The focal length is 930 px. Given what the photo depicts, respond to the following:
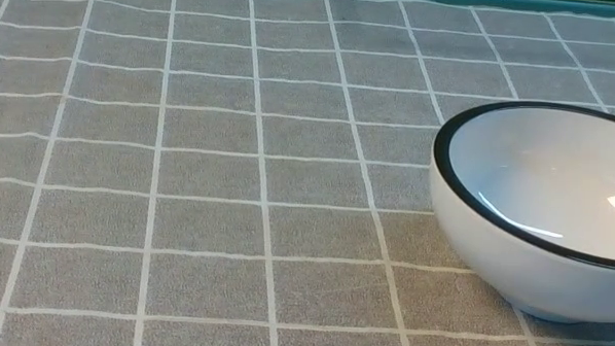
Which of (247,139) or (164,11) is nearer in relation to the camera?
(247,139)

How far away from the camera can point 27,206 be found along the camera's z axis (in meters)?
0.372

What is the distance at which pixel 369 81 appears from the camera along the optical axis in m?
0.508

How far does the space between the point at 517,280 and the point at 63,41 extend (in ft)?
0.949

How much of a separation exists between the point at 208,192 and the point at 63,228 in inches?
2.58

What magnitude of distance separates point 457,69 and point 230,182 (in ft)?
0.603

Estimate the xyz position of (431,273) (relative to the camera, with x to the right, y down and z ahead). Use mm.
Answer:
(50, 40, 373)

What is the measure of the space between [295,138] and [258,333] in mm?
139

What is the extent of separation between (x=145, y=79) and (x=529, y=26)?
0.840ft

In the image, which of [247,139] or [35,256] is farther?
[247,139]

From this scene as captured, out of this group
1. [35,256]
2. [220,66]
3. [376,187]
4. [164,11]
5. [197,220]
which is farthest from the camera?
[164,11]

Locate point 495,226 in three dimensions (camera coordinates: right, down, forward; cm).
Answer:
(6.3, 1.8, 31.4)

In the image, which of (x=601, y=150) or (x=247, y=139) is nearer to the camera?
(x=601, y=150)

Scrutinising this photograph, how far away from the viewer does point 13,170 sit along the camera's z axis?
0.393 meters

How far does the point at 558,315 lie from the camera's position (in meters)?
0.330

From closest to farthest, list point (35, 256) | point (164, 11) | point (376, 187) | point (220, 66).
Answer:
point (35, 256), point (376, 187), point (220, 66), point (164, 11)

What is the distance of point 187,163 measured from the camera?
0.417m

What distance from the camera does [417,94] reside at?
50.4 centimetres

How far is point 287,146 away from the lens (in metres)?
0.441

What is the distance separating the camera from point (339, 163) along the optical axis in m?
0.435

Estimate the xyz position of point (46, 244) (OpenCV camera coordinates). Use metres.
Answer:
(-0.100, 0.028, 0.354)

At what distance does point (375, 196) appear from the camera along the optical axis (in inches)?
16.36

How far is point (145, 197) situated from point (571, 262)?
17.7 cm
